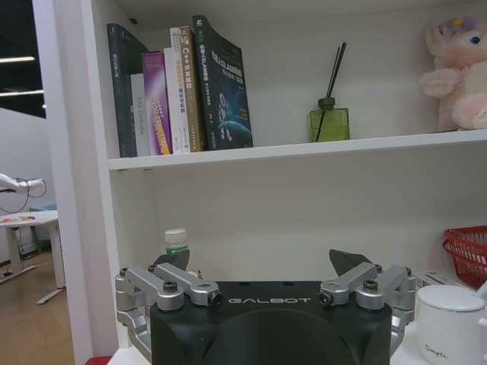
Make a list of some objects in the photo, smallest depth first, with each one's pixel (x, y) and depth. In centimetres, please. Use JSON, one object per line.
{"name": "white mug", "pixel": [451, 322], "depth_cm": 41.4}
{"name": "white book", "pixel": [175, 33], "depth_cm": 49.0}
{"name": "plastic bottle", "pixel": [175, 239], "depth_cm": 55.6}
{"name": "brown book", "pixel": [197, 138], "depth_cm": 55.6}
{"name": "white book", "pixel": [176, 114], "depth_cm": 57.2}
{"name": "purple book", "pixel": [153, 63], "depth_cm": 57.2}
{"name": "dark blue book", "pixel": [125, 51], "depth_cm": 57.5}
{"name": "white book", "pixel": [141, 126], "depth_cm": 59.2}
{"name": "dark blue book", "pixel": [220, 68], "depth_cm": 61.3}
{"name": "red plastic basket", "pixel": [467, 247], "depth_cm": 64.6}
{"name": "pink plush toy", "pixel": [458, 46], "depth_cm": 64.9}
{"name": "green glass reed diffuser", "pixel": [327, 123], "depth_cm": 71.1}
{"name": "white table", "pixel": [12, 223], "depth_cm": 274.9}

